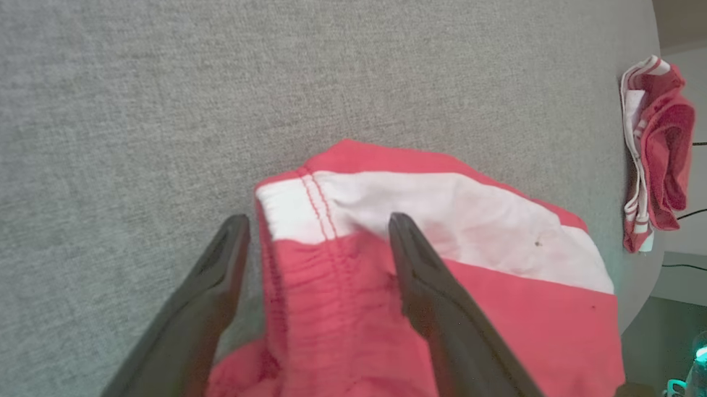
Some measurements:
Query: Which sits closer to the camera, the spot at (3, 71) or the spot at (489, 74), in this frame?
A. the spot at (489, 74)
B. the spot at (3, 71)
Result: B.
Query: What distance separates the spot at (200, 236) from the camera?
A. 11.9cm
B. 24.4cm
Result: A.
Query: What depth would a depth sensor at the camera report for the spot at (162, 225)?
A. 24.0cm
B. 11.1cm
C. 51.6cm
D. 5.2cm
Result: B.
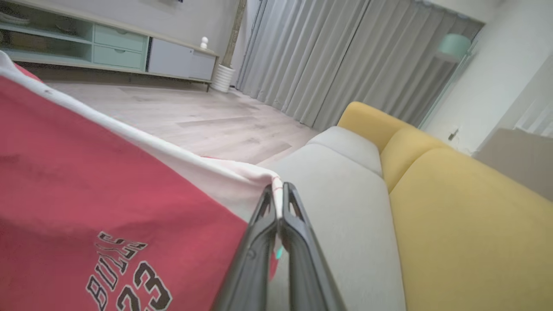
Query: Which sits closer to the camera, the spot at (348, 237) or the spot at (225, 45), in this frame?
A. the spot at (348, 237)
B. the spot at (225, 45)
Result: A.
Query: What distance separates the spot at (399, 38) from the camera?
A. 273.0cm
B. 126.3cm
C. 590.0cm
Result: A.
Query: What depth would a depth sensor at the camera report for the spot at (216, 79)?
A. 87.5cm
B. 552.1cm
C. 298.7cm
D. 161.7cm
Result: C.
